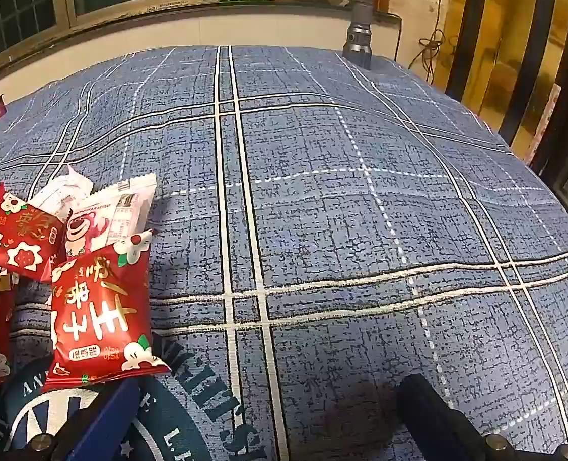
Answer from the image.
**Question:** i need the depth for pixel (442, 214)
**Answer:** 16.9 cm

**Question:** What distance separates pixel (257, 189) from pixel (43, 104)?
**Answer:** 37.4 cm

**Question:** Is pixel (166, 394) more than 4.5 cm from where the picture was taken? (Y/N)
**Answer:** Y

**Question:** So how far away from us is pixel (462, 425) in this picture?
**Answer:** 6.4 cm

**Question:** depth of pixel (257, 189) relative to pixel (270, 297), how much more
**Answer:** 3.8 cm

**Question:** What is the depth separation between pixel (48, 456) and pixel (43, 104), the farther of the two?
**Answer:** 26.1 cm

**Question:** Please determine how far apart pixel (270, 297) and pixel (462, 425) are.
**Answer:** 9.0 cm

